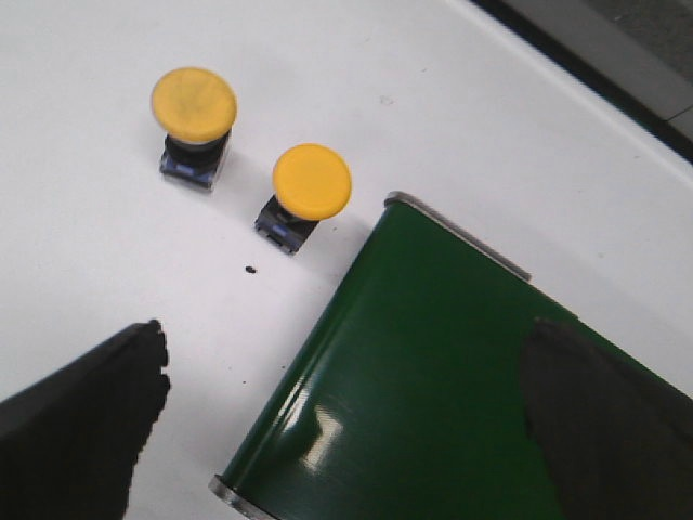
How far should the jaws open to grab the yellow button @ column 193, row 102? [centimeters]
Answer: About 3.7 centimeters, judging by the image.
